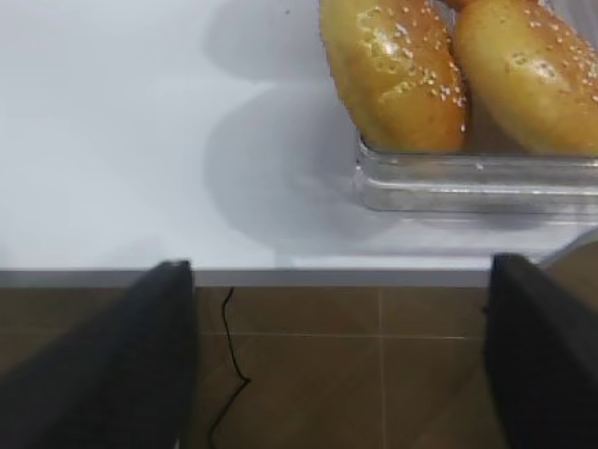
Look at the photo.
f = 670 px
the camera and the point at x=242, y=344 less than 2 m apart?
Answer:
yes
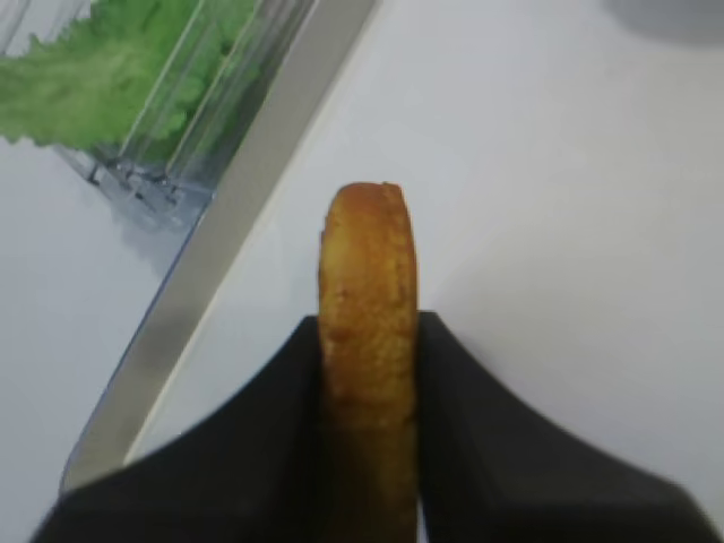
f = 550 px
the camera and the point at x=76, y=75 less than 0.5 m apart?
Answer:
yes
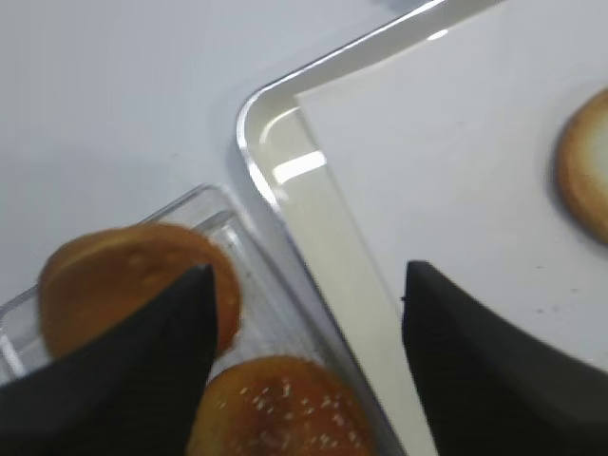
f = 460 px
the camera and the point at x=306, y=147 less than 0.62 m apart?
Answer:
yes
